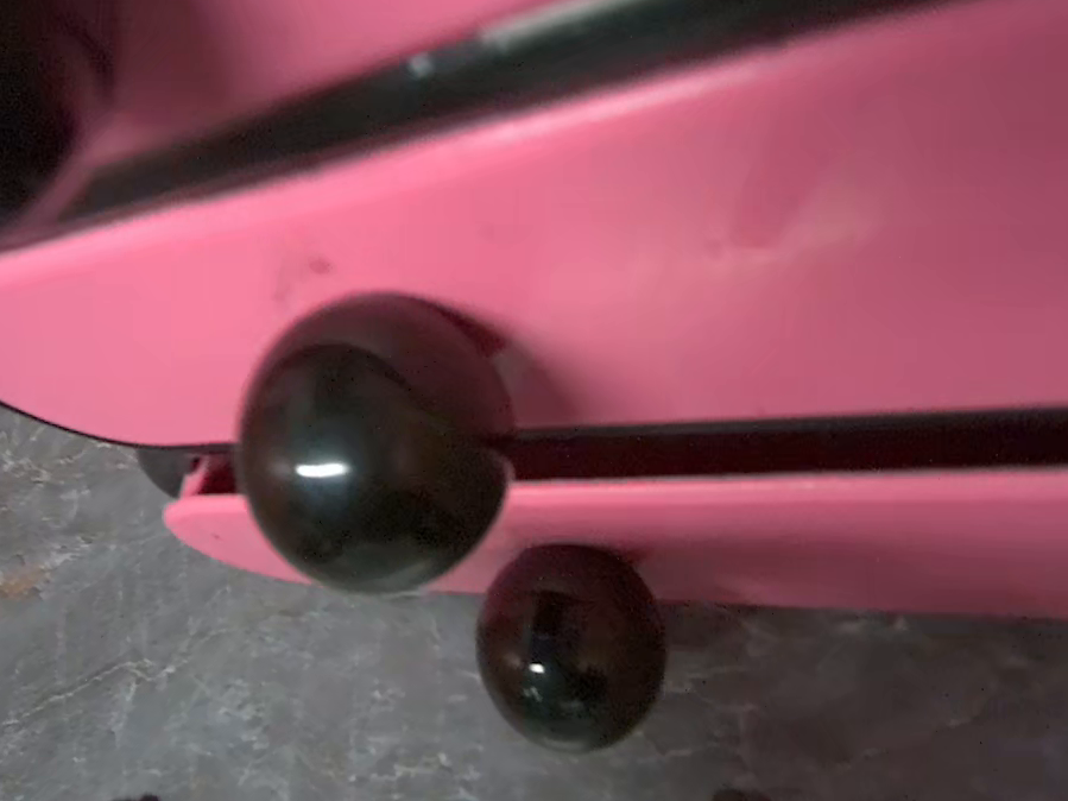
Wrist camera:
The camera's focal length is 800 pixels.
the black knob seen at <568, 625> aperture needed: 2.8 centimetres
